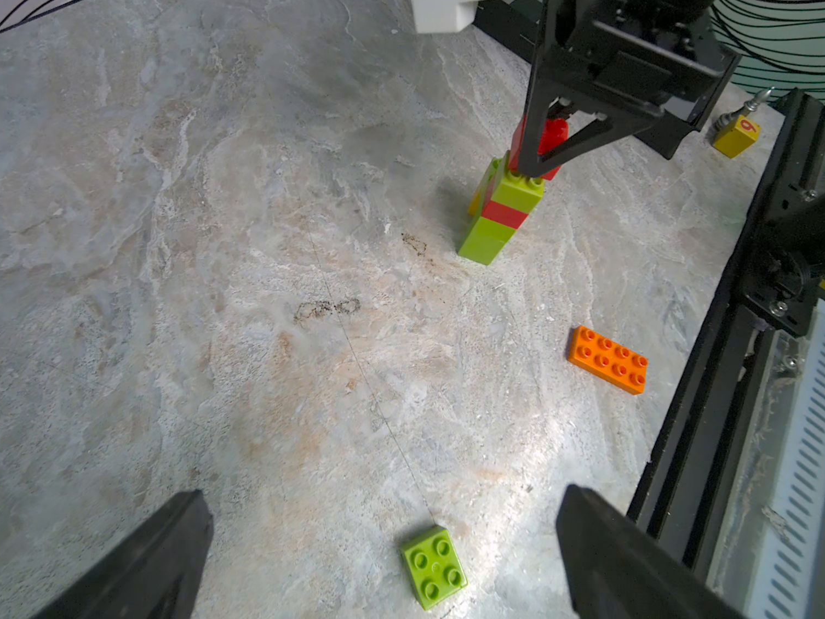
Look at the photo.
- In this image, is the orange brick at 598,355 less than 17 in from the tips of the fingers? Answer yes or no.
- yes
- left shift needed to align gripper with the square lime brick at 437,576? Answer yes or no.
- no
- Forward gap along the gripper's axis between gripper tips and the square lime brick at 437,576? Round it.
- 8 cm along the approach axis.
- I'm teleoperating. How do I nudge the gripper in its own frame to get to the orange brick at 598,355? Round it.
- In the end effector's frame, the offset from the fingertips to the orange brick at 598,355 is 19 cm right, 10 cm down and 20 cm forward.
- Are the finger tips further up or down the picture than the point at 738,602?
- In the picture, the finger tips appear further up.
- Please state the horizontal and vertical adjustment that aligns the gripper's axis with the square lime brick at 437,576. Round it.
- The gripper should go 4 cm right and 18 cm down.
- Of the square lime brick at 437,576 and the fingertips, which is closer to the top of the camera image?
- The fingertips are nearer the top of the camera image than the square lime brick at 437,576.
